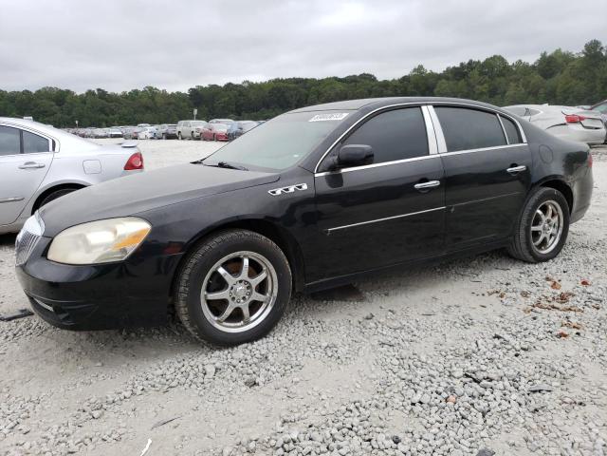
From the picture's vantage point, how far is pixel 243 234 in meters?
3.02

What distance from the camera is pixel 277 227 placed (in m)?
3.17

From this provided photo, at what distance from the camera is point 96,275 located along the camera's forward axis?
8.86ft

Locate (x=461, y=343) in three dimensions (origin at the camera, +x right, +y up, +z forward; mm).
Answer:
(983, -717, 3084)

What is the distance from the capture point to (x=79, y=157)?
5703mm

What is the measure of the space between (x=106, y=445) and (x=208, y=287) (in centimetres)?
103

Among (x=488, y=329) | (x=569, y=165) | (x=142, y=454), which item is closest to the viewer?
(x=142, y=454)

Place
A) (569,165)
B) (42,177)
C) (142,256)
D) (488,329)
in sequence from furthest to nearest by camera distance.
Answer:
(42,177), (569,165), (488,329), (142,256)

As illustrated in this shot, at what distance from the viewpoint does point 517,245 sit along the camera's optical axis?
4.40m

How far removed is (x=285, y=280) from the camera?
10.4 feet

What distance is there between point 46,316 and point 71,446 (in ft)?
2.89

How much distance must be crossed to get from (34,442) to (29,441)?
3 centimetres

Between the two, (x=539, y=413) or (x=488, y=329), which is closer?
(x=539, y=413)

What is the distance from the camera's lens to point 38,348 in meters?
3.16

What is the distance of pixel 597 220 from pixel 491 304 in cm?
333

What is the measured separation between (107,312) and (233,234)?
0.83 m

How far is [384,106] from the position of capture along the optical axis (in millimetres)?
3750

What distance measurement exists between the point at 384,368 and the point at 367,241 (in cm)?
95

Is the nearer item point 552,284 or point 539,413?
point 539,413

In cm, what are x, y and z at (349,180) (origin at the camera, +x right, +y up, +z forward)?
(31, 33, 337)

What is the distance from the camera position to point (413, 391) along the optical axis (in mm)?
2574

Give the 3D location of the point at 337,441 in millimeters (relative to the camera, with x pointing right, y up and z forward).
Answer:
(151, -955, 2221)

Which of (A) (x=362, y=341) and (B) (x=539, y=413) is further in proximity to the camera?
(A) (x=362, y=341)
